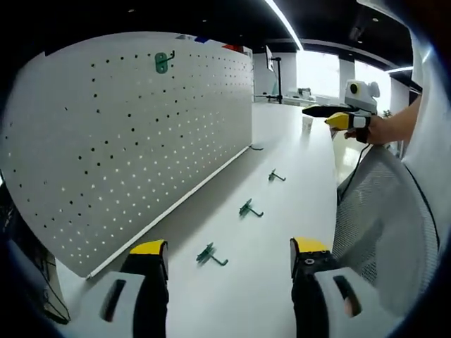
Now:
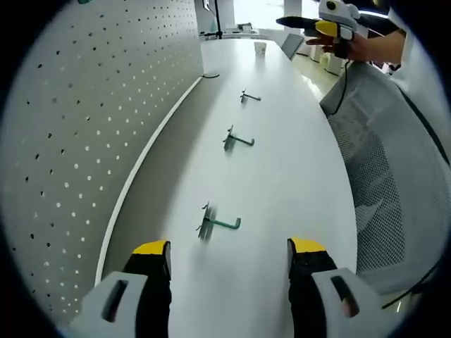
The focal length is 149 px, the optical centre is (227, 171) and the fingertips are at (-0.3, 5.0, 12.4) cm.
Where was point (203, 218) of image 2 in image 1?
[204, 250]
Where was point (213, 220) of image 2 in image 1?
[211, 254]
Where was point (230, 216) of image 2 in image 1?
[222, 257]
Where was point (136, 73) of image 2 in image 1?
[191, 130]
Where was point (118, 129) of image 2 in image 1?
[160, 171]
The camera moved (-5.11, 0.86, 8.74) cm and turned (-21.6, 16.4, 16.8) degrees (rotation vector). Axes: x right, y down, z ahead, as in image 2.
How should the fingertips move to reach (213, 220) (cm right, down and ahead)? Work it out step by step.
Match in image 1: (211, 254)
Lens distortion: too large to triangulate
Estimated depth ~ 16.5 cm
Right of the camera ~ -1.6 cm
Down from the camera ~ 5.6 cm
Offset = (right, down, depth) - fingertips = (-1.6, 5.6, 16.5) - (-0.3, 5.0, 12.4) = (-1.3, 0.6, 4.1) cm
Between the fingers? no
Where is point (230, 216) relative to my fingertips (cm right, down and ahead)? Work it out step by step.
Match in image 1: (222, 257)
Lens distortion: too large to triangulate
Estimated depth ~ 17.2 cm
Right of the camera = (x - centre x) * depth / focal length = (230 - 227) * 17.2 / 149 = 0.3 cm
Down from the camera = (y - centre y) * depth / focal length = (216 - 171) * 17.2 / 149 = 5.2 cm
Offset = (right, down, depth) - fingertips = (0.3, 5.2, 17.2) - (-0.3, 5.0, 12.4) = (0.6, 0.2, 4.8) cm
Between the fingers? no
